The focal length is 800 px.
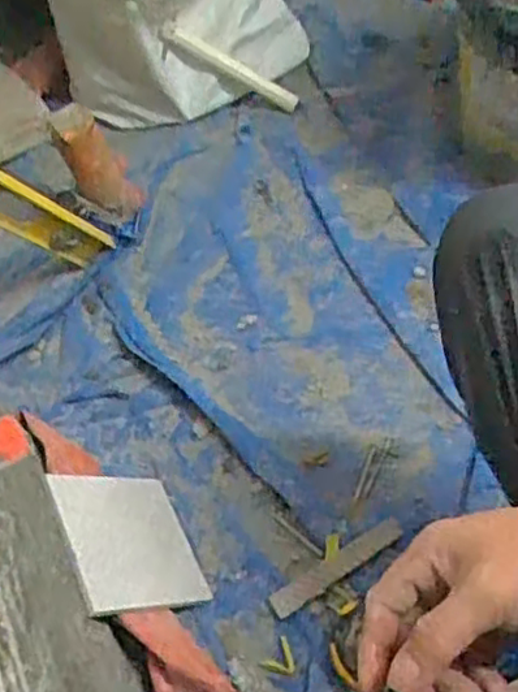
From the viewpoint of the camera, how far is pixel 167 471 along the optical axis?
2.925 feet

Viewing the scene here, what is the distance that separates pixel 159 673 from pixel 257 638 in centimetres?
10.5

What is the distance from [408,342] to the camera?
0.952 metres

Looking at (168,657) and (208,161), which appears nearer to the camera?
(168,657)

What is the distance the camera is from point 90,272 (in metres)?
1.054

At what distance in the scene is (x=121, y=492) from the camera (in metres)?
0.848

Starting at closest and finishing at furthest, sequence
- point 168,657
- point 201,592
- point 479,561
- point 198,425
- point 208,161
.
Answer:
point 479,561, point 168,657, point 201,592, point 198,425, point 208,161

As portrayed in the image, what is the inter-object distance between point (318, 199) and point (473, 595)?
2.599 feet

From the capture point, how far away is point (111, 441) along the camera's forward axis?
924 mm

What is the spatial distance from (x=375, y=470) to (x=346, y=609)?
0.564ft

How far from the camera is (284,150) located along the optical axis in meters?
1.160

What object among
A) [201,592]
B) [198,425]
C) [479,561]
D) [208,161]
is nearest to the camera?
[479,561]

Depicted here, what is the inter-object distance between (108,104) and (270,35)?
27.0 centimetres

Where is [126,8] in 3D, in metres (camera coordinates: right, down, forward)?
(-0.177, -0.452, 1.061)

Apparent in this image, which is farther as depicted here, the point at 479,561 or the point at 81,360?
the point at 81,360

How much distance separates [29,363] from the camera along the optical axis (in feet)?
3.313

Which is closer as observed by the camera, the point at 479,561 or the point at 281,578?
the point at 479,561

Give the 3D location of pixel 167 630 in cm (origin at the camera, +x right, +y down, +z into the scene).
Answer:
(-8.4, 26.2, 75.4)

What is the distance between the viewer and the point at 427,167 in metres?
1.096

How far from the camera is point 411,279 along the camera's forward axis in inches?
39.16

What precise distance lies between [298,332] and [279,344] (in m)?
0.028

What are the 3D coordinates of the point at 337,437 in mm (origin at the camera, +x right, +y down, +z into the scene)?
(89, 103, 902)

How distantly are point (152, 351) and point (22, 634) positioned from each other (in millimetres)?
505
